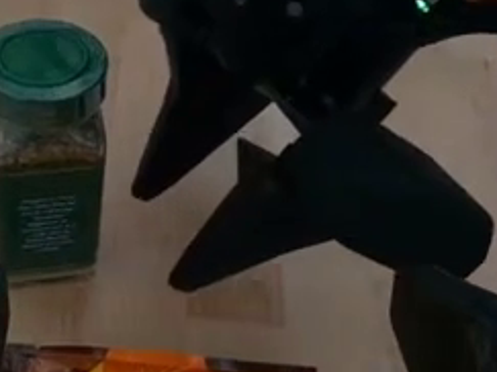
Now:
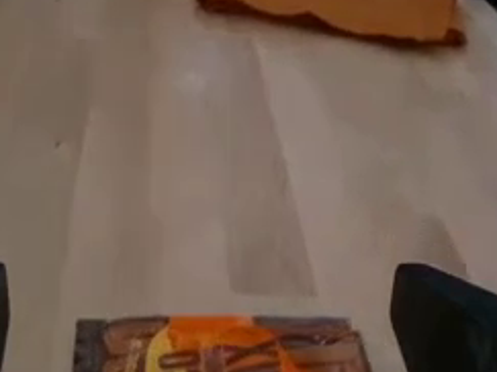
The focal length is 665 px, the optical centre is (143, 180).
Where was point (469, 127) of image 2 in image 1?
[490, 109]
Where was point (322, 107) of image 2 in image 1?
hidden
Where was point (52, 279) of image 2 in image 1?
out of view
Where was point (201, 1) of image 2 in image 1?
out of view
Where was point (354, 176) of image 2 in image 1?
hidden
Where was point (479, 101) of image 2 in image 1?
out of view
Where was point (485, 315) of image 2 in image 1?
on the gripper
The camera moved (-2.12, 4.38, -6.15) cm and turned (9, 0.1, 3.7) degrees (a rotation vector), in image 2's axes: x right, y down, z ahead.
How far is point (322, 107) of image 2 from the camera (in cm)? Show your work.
Match in image 1: hidden, so can't triangulate
Estimated depth: about 47.9 cm
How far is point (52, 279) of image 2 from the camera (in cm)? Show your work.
Match in image 1: out of view, so can't triangulate
Estimated depth: about 33.4 cm
